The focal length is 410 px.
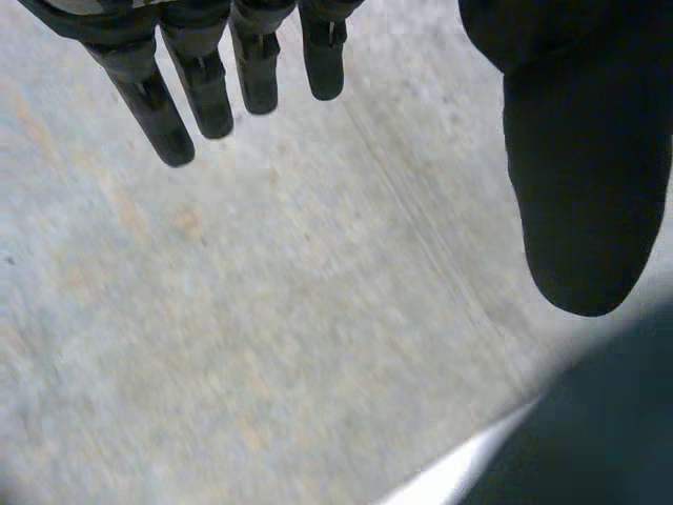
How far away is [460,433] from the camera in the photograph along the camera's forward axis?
509mm

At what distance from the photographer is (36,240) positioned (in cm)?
47.1

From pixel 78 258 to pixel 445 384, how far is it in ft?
1.520

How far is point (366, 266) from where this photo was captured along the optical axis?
0.512m

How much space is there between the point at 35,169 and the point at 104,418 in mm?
298

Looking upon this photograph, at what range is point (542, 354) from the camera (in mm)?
529

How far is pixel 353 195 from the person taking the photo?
0.517 metres

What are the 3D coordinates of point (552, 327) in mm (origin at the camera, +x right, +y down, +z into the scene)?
(279, 93, 533)

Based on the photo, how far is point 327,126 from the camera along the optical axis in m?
0.520

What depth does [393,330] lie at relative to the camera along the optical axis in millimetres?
510

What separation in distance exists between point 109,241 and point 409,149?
0.381 m

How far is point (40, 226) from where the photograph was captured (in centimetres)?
47.3

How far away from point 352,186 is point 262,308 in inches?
7.35

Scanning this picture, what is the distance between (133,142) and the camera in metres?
0.490

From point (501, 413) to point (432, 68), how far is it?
453 mm

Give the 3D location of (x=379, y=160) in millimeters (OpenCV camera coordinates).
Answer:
(53, -121, 524)

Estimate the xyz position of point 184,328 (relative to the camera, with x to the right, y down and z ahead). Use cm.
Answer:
(-17.9, 8.5, 48.2)

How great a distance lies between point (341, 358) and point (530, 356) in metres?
0.245
